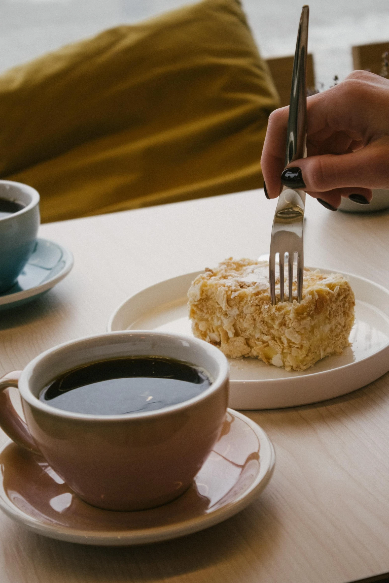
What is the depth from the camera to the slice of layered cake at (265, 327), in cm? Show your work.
Opposite edges: (187, 293), (353, 324)
Actual size across the view ≈ 11.7 cm
Size in the image = sqrt((353 - 187)^2 + (324 - 293)^2) = 169 px
Focal length ≈ 1300 px
Depth = focal length * actual size / size in the image = 1300 * 11.7 / 169 = 90.0 cm
